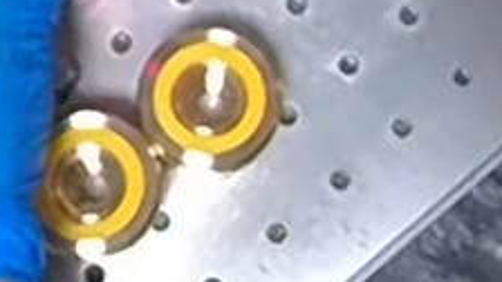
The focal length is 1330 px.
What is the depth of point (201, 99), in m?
0.372
